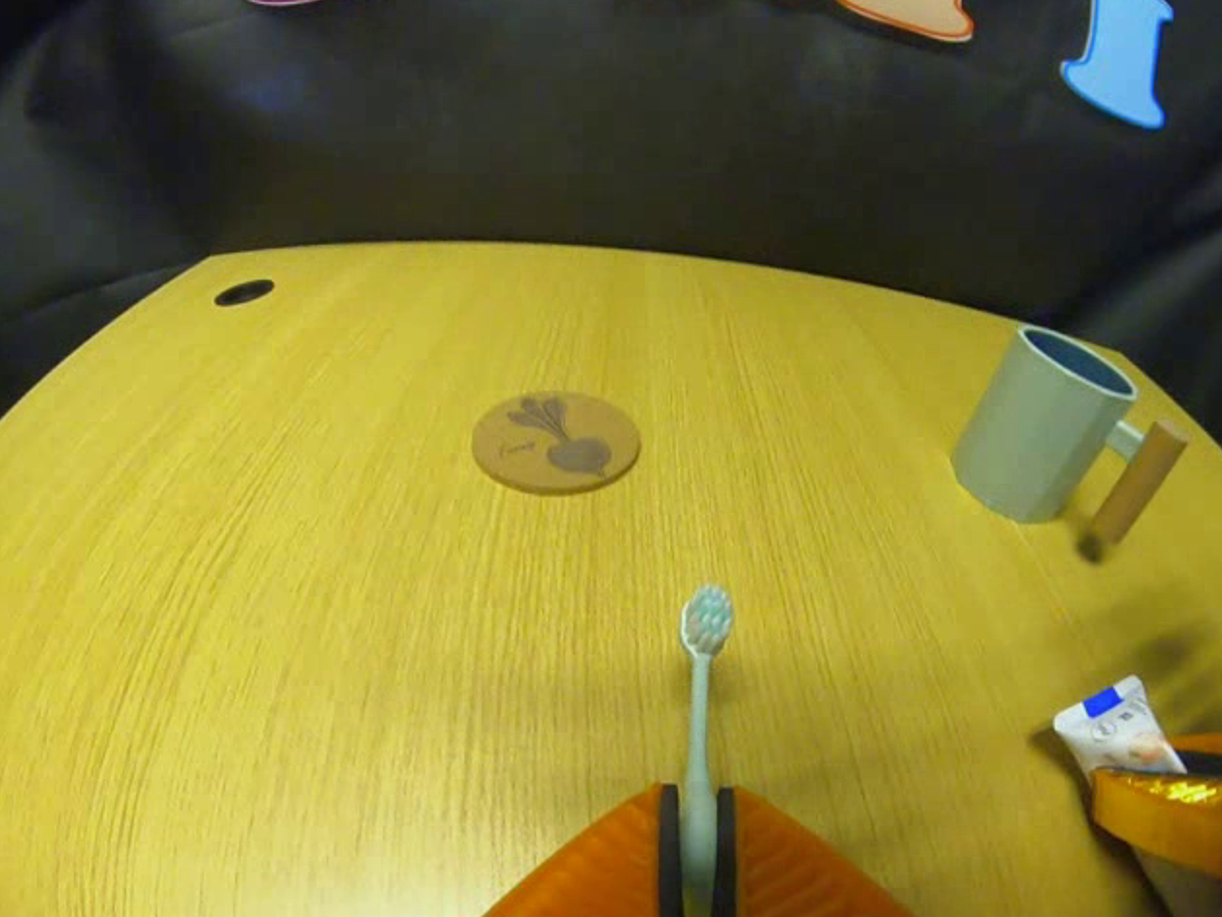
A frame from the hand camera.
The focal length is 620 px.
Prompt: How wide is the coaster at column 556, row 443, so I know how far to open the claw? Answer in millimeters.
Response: 80

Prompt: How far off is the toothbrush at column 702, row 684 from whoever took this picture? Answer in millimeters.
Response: 170

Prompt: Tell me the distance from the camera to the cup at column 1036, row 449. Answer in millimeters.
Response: 272

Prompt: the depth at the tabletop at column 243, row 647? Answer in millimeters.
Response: 167

